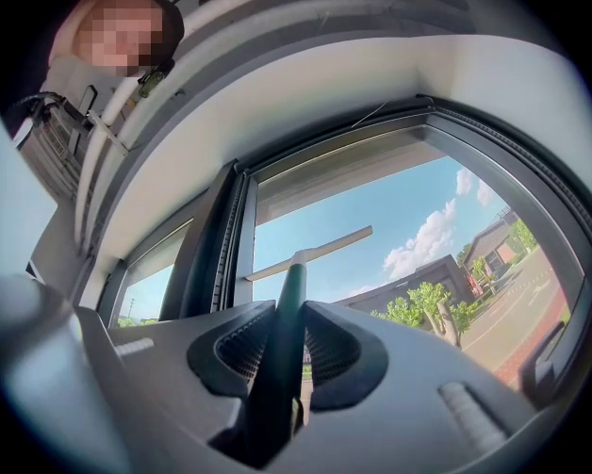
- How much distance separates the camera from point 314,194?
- 45.7 cm
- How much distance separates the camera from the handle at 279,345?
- 7.7 cm
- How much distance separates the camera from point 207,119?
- 36.1 cm
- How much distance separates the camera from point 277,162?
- 42.3 cm
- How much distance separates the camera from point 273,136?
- 45.8 cm
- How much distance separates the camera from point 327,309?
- 8.3 cm
